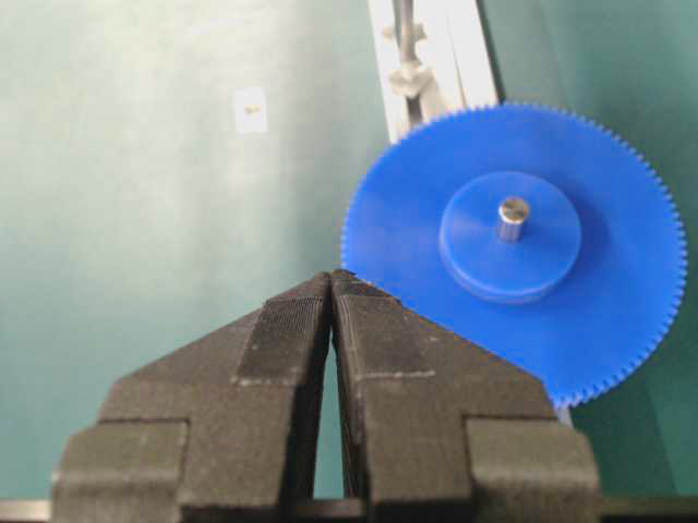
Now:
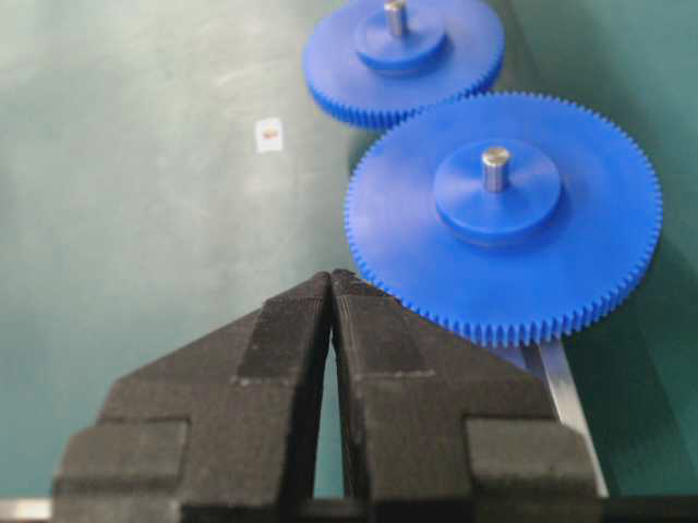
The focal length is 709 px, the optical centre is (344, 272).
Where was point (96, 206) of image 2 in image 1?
[57, 188]
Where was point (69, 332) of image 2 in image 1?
[35, 344]
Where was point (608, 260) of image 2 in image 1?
[624, 331]
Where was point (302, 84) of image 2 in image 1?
[289, 46]
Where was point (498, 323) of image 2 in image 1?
hidden
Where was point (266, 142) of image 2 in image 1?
[248, 119]
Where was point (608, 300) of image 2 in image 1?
[620, 379]
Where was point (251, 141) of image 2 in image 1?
[230, 116]
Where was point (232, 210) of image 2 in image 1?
[211, 205]
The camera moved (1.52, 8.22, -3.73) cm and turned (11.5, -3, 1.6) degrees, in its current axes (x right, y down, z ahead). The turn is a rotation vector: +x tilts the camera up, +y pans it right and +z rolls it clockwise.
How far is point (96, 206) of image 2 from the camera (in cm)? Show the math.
Match in image 1: (57, 188)
Lens distortion: small
Without the rotation = (57, 188) rotated by (-11.5, 3, -1.6) degrees = (100, 338)
Parallax in y = 338 - 206 = 132 px
Pixels from centre = 338 - 272 = 66 px
Depth = (focal length × move down - pixels from centre × move ahead) / parallax = (709 × 8.22 - 66 × (-3.73)) / 132 = (5827.98 - (-246.18)) / 132 = 6074.16 / 132 = 46.0 cm
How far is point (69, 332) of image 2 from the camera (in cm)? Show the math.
Match in image 1: (35, 344)
Lens distortion: small
Without the rotation = (35, 344) rotated by (-11.5, 3, -1.6) degrees = (70, 498)
Parallax in y = 498 - 332 = 166 px
Pixels from centre = 498 - 272 = 226 px
Depth = (focal length × move down - pixels from centre × move ahead) / parallax = (709 × 8.22 - 226 × (-3.73)) / 166 = (5827.98 - (-842.98)) / 166 = 6670.96 / 166 = 40.2 cm
